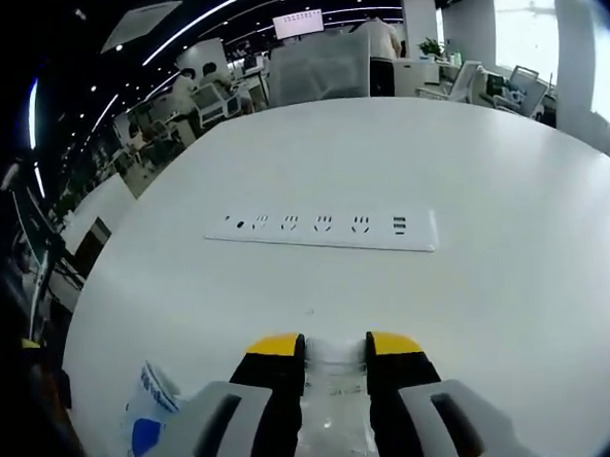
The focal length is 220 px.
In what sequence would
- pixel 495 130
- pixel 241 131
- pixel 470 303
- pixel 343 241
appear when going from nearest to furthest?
pixel 470 303
pixel 343 241
pixel 495 130
pixel 241 131

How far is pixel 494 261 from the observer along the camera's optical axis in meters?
0.161

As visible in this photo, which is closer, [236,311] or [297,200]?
[236,311]

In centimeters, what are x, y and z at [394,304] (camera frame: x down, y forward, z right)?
(6.6, 17.1, 7.7)

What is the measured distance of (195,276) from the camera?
0.255m

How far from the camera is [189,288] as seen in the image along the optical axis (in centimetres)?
24.4

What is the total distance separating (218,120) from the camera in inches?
96.90

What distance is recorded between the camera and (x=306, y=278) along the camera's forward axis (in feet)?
0.703

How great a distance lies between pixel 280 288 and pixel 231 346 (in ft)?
0.258

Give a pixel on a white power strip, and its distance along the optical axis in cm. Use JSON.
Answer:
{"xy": [323, 230], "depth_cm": 25.2}

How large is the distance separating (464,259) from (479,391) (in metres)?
0.133

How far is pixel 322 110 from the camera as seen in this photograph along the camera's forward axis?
1.948 ft

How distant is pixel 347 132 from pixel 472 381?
1.542 ft

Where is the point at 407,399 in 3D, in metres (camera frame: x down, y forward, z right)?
(0.055, 0.047, 0.031)

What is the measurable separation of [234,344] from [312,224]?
0.531ft

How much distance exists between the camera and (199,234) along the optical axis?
313 millimetres

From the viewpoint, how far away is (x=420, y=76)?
5.991ft

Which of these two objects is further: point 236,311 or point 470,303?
point 236,311
